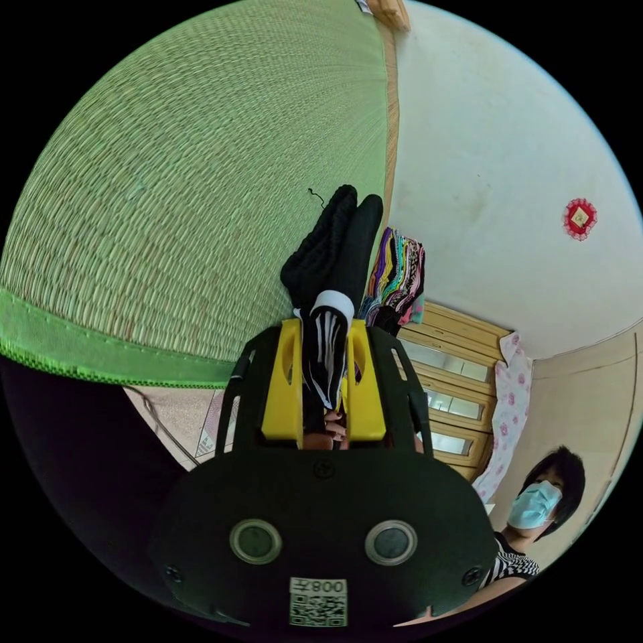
From where the camera stands, is the spot at (263, 244) or the spot at (157, 368) closer? -> spot at (157, 368)
From where the camera stands, is the spot at (457, 315) or the spot at (447, 241) closer? -> spot at (447, 241)
From where the camera stands, is the spot at (459, 306) or the spot at (406, 167) closer? -> spot at (406, 167)
From this vantage point, how far off is the spot at (218, 313) (mm)? Number only. -> 107
Report the point-to-point distance between the spot at (447, 241) and the spot at (406, 167). In mm, please. Number only. -> 487
So how far is the spot at (218, 313) from the spot at (459, 306) (mm)? Number only. -> 1704
